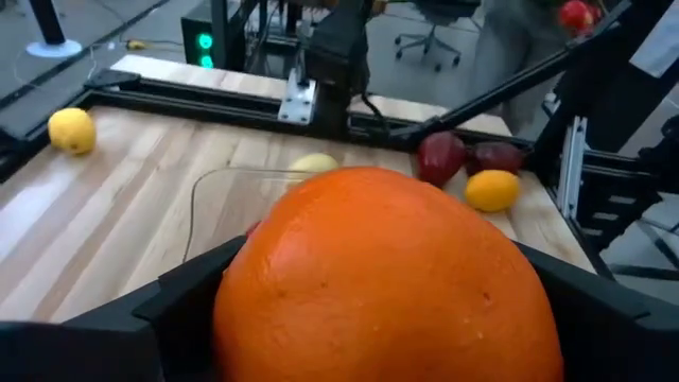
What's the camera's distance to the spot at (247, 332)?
Around 6.0cm
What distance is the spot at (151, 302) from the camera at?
Around 6.4cm
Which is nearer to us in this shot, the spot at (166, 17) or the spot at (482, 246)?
The spot at (482, 246)
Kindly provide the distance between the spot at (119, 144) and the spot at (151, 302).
Around 49.0cm
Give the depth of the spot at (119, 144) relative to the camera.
Around 46.5cm
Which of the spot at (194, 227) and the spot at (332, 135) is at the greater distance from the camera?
The spot at (332, 135)
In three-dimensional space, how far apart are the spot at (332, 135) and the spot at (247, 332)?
Around 50.6cm
